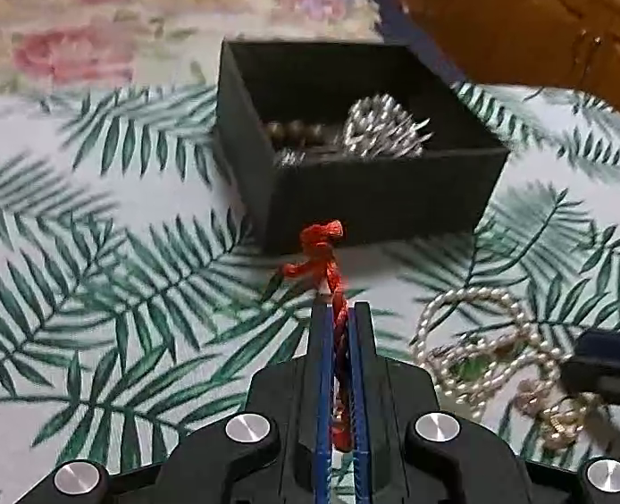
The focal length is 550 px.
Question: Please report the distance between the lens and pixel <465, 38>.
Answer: Along the camera's viewing axis, pixel <465, 38> is 1833 mm out.

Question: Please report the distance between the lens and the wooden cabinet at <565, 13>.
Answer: Along the camera's viewing axis, the wooden cabinet at <565, 13> is 1372 mm out.

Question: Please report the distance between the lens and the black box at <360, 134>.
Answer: Along the camera's viewing axis, the black box at <360, 134> is 340 mm out.

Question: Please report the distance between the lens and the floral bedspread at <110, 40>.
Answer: Along the camera's viewing axis, the floral bedspread at <110, 40> is 1055 mm out.

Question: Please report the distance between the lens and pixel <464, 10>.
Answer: Along the camera's viewing axis, pixel <464, 10> is 1804 mm out.

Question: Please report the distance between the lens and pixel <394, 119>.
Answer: Along the camera's viewing axis, pixel <394, 119> is 351 mm out.

